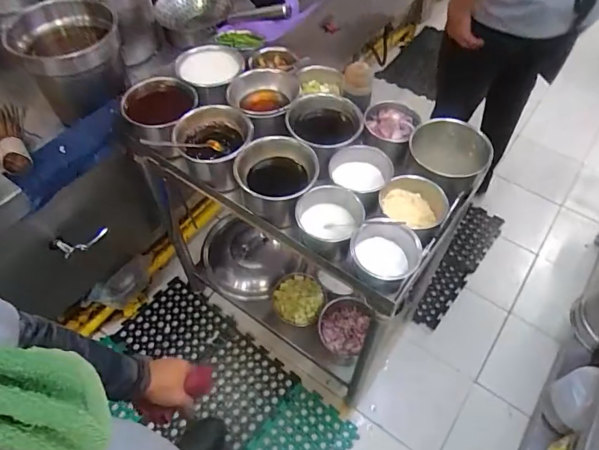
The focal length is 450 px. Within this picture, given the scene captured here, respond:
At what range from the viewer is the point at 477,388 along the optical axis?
143.0cm

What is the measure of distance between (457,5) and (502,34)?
0.139 meters

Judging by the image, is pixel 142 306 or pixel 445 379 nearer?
pixel 445 379

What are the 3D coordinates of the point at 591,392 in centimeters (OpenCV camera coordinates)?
(71.8, 41.1, 110.6)

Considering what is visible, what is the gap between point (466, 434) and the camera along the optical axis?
52.90 inches

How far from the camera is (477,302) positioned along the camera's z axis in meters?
1.598

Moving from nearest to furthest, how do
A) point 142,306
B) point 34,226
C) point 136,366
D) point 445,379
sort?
1. point 136,366
2. point 34,226
3. point 445,379
4. point 142,306

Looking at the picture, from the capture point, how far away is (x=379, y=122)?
940 mm

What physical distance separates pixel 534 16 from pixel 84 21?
42.27 inches

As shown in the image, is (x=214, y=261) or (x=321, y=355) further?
(x=214, y=261)

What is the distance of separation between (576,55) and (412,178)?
2015 mm

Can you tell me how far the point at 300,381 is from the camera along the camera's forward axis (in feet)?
4.731

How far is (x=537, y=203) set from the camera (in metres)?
1.826

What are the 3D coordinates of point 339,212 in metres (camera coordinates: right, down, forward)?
(0.074, -0.024, 0.837)

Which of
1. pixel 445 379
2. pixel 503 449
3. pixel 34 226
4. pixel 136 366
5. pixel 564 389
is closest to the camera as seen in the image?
pixel 136 366

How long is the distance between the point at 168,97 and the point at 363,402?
105.7 centimetres

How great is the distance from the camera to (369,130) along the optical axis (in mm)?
917

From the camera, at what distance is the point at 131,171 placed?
1.072 meters

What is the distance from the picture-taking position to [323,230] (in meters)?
0.843

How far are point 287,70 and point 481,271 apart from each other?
1.074 m

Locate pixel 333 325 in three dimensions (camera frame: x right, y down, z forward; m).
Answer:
(0.101, 0.299, 1.332)

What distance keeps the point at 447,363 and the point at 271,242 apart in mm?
702

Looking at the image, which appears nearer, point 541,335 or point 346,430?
point 346,430
